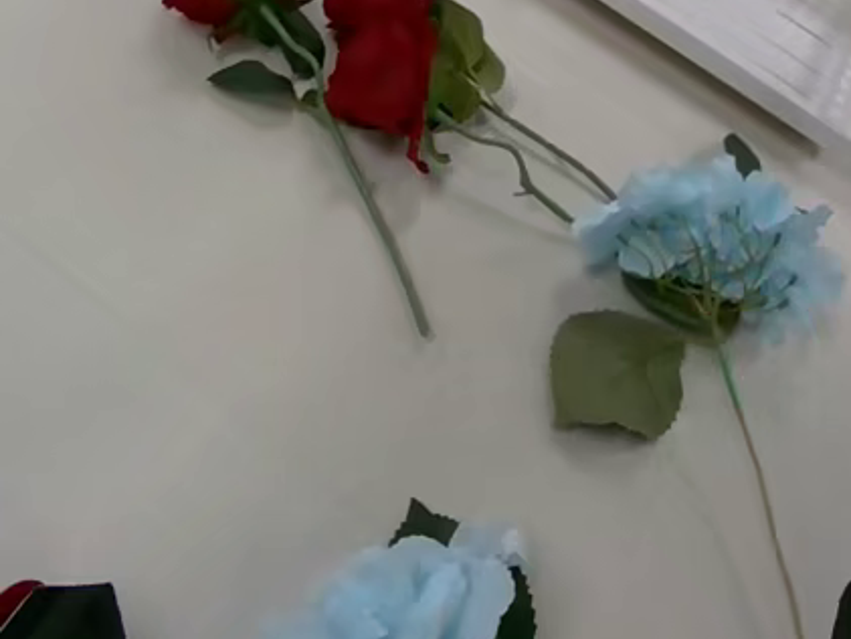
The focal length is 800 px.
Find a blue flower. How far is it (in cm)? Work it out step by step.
Location: (752, 243)
Opposite edges: (693, 296), (740, 175)
Span in the image = √((740 − 693)² + (296 − 175)²) = 130 px
Physical span ≈ 8.1 cm
Depth = focal length × physical span ÷ span in the image = 800 × 8.1 ÷ 130 = 49.8 cm
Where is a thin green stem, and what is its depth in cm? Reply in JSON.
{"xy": [271, 19], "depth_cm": 51.7}
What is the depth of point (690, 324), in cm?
51.6
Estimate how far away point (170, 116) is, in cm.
48.4
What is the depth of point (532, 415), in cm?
44.6
